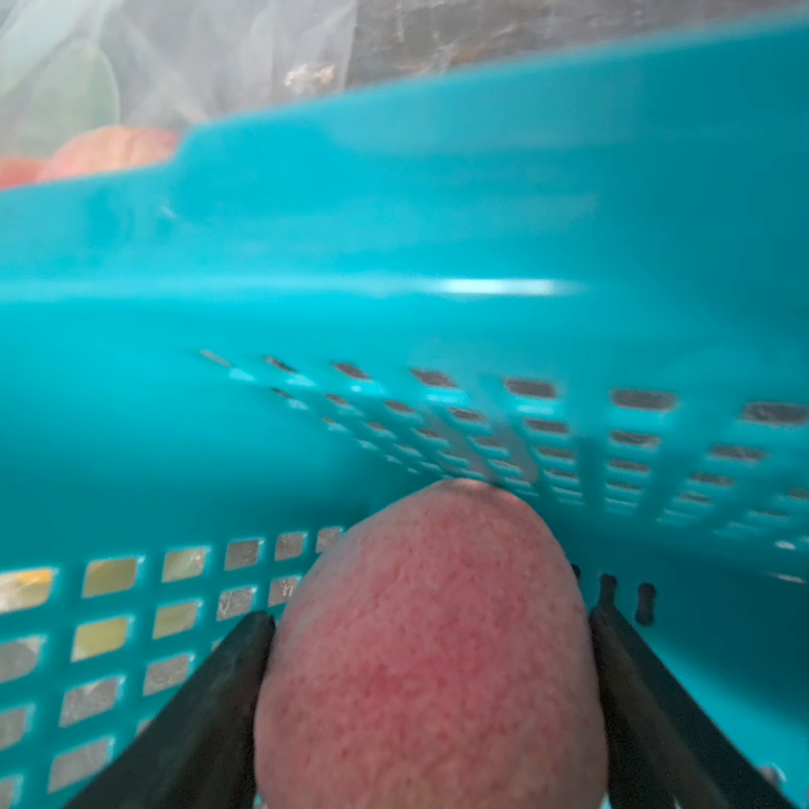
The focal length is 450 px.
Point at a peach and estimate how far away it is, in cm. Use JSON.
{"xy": [429, 673], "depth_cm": 7.0}
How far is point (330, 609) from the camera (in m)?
0.079
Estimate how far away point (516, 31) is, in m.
0.150
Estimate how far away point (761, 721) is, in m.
0.103
